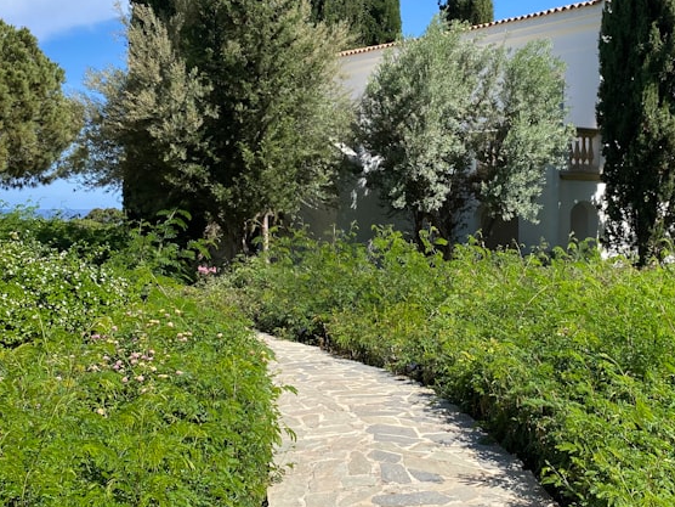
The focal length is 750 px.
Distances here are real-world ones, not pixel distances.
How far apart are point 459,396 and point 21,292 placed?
3645 millimetres

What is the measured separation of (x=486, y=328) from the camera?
22.0 feet

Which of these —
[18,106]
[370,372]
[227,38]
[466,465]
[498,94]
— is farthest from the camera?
[18,106]

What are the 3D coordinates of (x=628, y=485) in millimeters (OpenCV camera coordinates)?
(1358, 1086, 3380)

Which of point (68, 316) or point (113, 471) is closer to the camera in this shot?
point (113, 471)

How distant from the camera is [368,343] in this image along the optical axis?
8.57 meters

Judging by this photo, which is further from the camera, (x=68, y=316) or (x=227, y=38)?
(x=227, y=38)

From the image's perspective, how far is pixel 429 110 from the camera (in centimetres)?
1509

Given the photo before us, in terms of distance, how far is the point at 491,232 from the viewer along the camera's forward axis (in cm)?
1709

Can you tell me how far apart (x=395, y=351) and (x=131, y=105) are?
7.36m

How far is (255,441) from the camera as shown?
4.11 m

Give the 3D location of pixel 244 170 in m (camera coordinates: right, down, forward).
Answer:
(-1.57, -1.44, 13.16)

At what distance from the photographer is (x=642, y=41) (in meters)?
13.7

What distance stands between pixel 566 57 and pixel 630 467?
16471 millimetres

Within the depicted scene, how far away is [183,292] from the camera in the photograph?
25.0ft

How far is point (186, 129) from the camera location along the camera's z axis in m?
13.0

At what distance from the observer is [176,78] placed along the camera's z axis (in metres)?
13.1

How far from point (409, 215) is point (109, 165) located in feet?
20.7

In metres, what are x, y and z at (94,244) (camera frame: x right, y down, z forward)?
(-2.99, -0.12, 9.78)

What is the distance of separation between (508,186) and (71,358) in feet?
40.4

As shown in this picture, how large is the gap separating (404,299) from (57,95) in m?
23.3

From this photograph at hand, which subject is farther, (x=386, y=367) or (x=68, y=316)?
(x=386, y=367)

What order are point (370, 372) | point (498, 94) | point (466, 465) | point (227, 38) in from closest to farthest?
point (466, 465)
point (370, 372)
point (227, 38)
point (498, 94)
